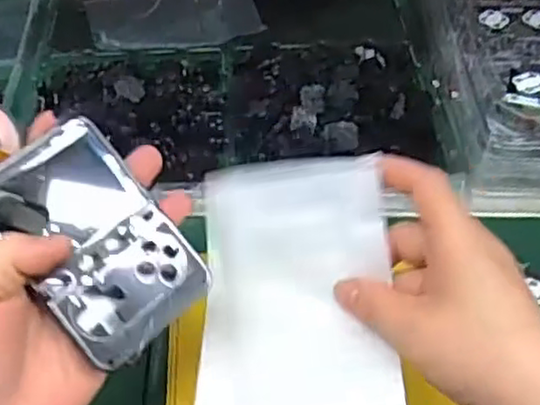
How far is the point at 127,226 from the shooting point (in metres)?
0.322

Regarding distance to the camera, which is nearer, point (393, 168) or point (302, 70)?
point (393, 168)

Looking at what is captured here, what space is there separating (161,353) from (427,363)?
0.557ft

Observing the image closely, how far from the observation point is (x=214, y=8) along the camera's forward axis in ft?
2.044

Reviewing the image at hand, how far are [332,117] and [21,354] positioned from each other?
306mm

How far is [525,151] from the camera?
0.473 meters

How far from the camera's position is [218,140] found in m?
0.519

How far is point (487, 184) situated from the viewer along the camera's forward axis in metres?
0.490

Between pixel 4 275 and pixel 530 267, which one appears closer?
pixel 4 275

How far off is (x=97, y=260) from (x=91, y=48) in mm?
328

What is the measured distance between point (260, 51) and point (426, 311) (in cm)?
32.1

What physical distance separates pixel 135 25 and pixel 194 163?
173 millimetres

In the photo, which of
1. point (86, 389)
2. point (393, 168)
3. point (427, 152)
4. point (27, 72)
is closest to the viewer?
point (86, 389)

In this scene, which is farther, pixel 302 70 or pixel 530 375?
pixel 302 70

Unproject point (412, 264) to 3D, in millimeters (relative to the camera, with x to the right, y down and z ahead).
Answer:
(72, 32, 364)

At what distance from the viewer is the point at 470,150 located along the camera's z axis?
1.626 ft

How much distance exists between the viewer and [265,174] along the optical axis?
379 millimetres

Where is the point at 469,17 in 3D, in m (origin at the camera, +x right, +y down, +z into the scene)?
(0.148, -0.139, 0.533)

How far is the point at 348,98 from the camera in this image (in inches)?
20.51

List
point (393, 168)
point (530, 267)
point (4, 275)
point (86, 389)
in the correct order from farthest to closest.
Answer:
1. point (530, 267)
2. point (393, 168)
3. point (86, 389)
4. point (4, 275)

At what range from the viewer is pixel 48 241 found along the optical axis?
0.958ft

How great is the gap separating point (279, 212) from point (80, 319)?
0.403 feet

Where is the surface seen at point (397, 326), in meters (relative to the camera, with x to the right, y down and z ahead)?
(0.059, 0.058, 0.328)
